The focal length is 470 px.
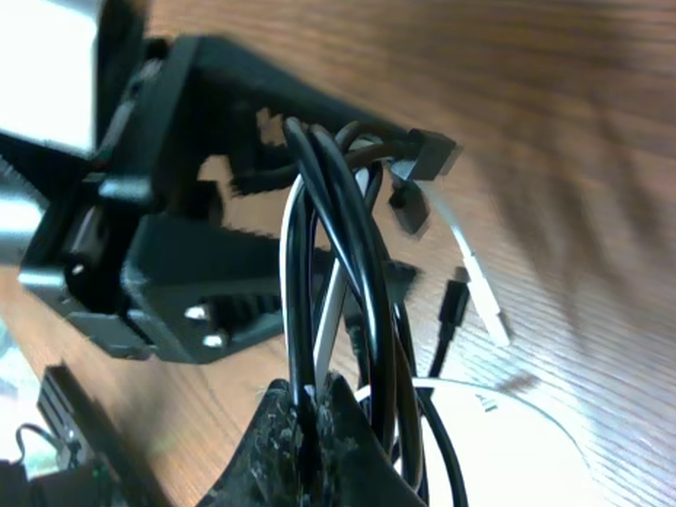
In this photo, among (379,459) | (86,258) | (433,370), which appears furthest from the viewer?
(433,370)

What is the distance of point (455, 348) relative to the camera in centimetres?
27.5

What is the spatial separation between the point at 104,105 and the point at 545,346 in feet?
0.74

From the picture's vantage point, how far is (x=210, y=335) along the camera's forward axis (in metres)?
0.15

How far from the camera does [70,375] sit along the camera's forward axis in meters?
0.58

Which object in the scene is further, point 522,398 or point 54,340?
point 54,340

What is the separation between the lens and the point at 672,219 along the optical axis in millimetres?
220

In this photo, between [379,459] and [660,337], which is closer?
[379,459]

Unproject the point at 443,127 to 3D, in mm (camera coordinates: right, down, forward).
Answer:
(63, -76, 290)

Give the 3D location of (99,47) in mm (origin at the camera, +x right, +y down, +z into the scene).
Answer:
(-49, -42, 92)

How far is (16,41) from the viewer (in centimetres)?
8.3

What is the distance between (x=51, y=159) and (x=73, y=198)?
0.045ft

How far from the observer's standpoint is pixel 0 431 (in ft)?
3.01

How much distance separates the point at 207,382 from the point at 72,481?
18.0 cm

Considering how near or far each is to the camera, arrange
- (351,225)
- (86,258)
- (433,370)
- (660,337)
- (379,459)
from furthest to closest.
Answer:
(433,370), (660,337), (86,258), (351,225), (379,459)

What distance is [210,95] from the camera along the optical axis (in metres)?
0.15

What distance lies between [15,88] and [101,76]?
0.057ft

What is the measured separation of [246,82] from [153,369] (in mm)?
387

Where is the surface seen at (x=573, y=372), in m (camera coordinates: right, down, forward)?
(0.113, 0.058, 0.239)

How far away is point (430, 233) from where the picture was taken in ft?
0.95

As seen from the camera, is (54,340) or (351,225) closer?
(351,225)

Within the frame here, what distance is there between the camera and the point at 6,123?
101 millimetres

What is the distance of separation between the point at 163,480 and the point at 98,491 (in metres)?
0.07
